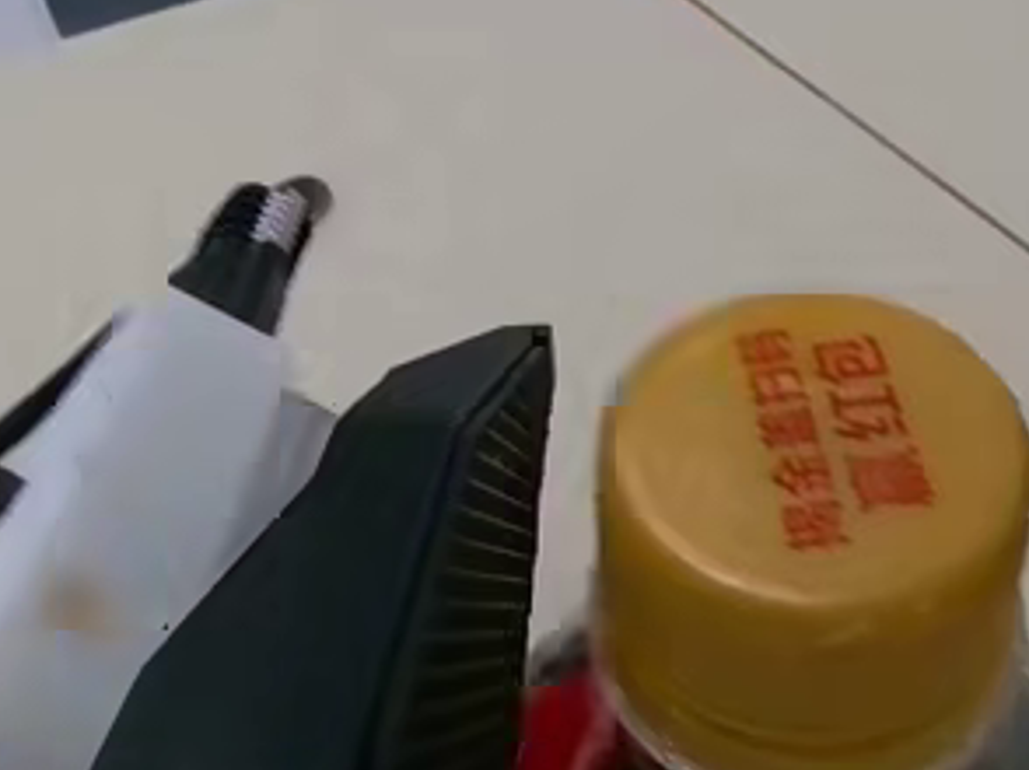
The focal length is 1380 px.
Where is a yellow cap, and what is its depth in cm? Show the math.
Location: (817, 481)
Edge pixels: (601, 545), (1021, 557)
Apparent size = sqrt((1021 - 601)^2 + (557 - 545)^2) = 420 px
Actual size ≈ 2.5 cm
Distance = focal length * actual size / apparent size = 1380 * 2.5 / 420 = 8.2 cm
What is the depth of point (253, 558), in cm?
7.0
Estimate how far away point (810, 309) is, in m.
0.093
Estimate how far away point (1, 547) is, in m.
0.117
